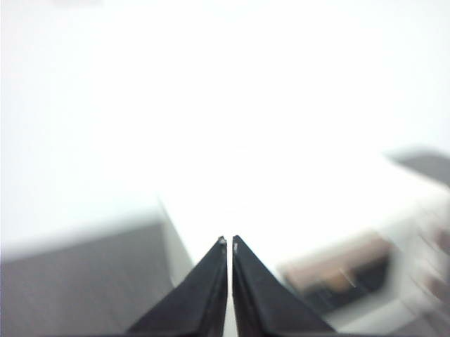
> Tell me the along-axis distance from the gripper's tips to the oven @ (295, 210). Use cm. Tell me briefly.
The oven @ (295, 210): 24.7 centimetres.
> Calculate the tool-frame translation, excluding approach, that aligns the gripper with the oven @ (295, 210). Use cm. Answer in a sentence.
Move the gripper 8.3 centimetres right and 12.0 centimetres down.
